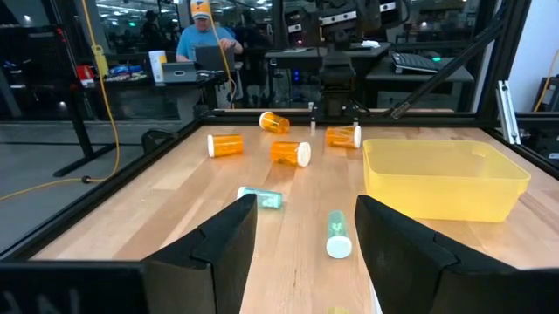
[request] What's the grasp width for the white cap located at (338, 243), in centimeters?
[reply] 2.8 centimeters
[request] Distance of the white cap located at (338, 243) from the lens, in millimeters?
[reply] 317 millimeters
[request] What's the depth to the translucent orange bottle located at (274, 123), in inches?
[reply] 28.6 inches
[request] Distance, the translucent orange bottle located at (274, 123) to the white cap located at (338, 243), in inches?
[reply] 18.0 inches
